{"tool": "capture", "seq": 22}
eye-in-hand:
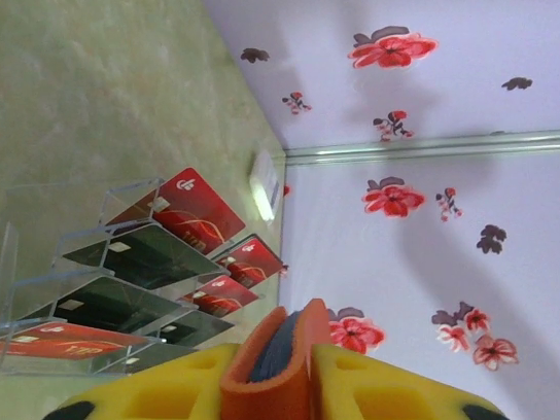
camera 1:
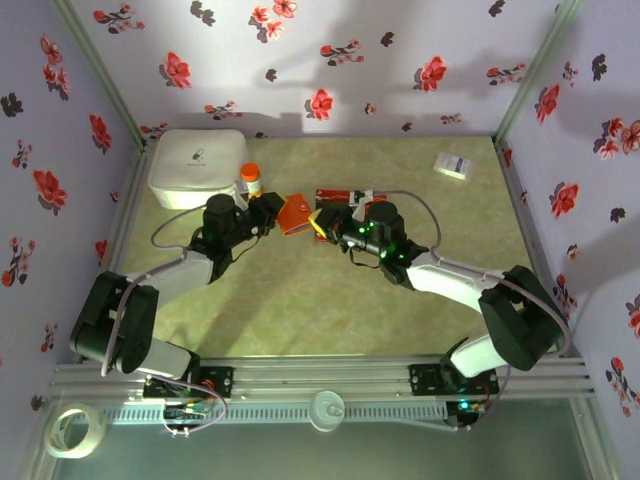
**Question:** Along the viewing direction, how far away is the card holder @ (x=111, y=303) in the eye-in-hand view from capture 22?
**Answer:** It's 0.225 meters away.

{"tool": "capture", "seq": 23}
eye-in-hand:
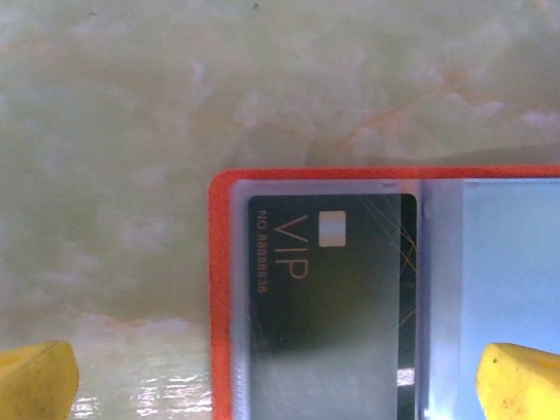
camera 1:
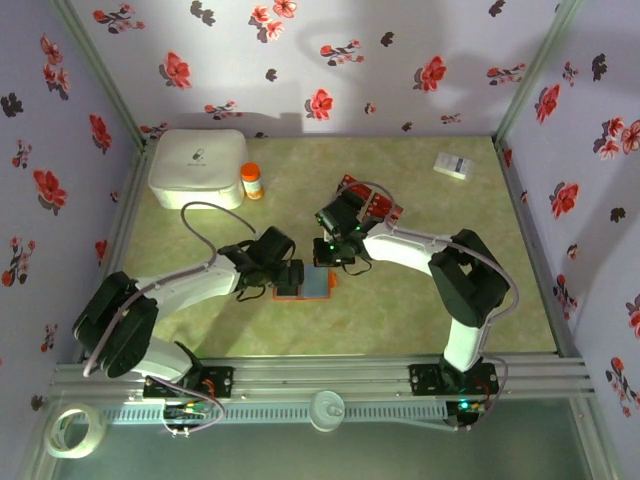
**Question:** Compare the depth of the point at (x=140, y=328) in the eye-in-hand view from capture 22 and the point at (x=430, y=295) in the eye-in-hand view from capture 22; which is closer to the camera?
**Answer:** The point at (x=140, y=328) in the eye-in-hand view from capture 22.

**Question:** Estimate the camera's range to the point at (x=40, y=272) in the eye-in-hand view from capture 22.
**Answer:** Close to 0.245 meters.

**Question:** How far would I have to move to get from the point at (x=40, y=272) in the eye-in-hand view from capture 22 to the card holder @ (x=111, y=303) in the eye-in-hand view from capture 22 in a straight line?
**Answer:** About 0.058 meters.

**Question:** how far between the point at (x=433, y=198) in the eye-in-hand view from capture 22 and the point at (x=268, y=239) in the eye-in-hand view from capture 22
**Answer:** About 0.346 meters apart.

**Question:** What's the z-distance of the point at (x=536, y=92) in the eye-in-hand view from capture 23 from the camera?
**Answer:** About 0.149 meters from the camera.

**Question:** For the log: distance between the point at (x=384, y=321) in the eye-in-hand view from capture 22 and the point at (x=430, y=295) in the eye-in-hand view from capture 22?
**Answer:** It comes to 0.098 meters.

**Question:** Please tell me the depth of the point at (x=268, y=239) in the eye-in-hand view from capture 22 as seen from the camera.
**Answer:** That's 0.714 meters.

